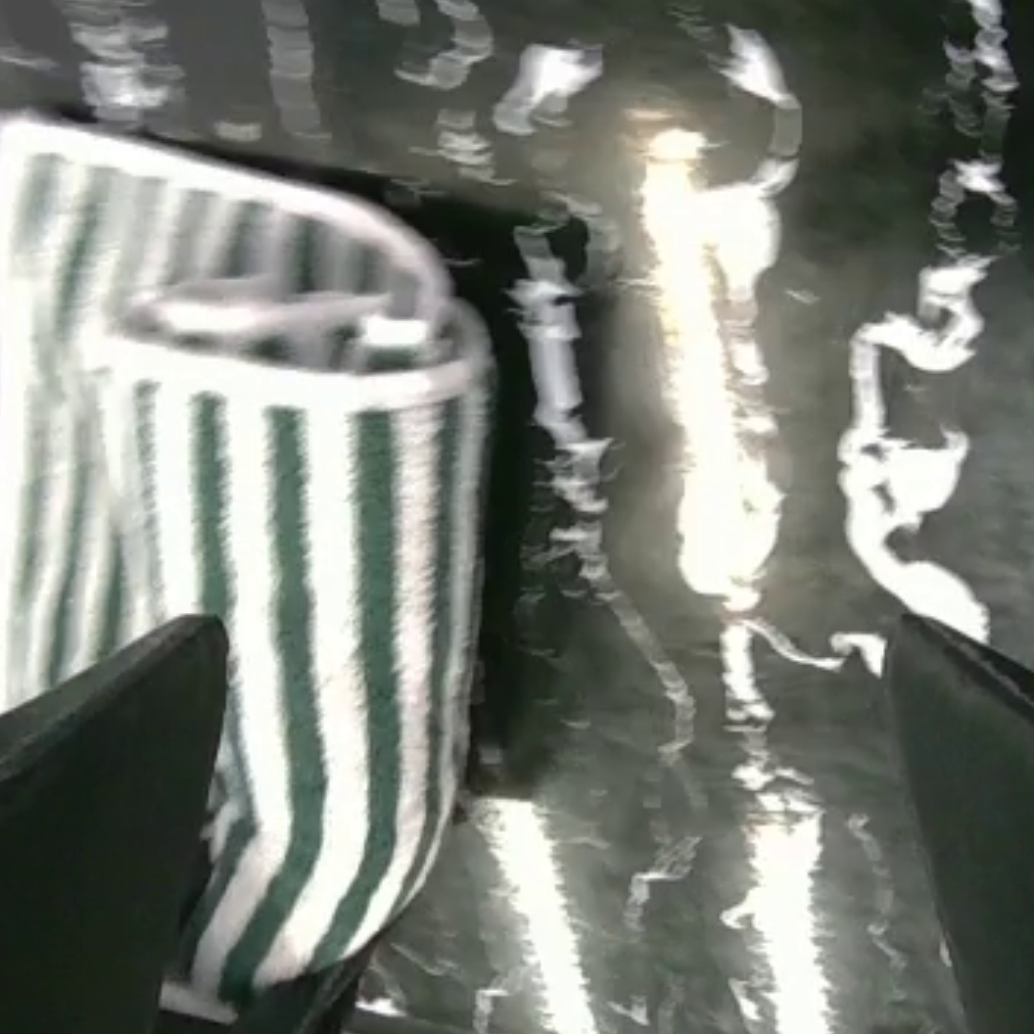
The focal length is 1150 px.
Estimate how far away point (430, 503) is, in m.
0.234
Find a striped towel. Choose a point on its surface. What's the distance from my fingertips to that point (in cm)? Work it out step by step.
Where the fingertips would meet: at (553, 647), depth ≈ 14.9 cm
Striped towel: at (239, 368), depth ≈ 21.5 cm
Forward = object depth - fingertip depth = 21.5 - 14.9 = 6.6 cm
Right of the fingertips ≈ -5.9 cm
Down from the fingertips ≈ -4.3 cm
Total distance = √(forward² + right² + down²) = √(6.6² + (-5.9)² + (-4.3)²) = 9.8 cm
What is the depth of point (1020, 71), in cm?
19.6
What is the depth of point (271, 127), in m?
0.263
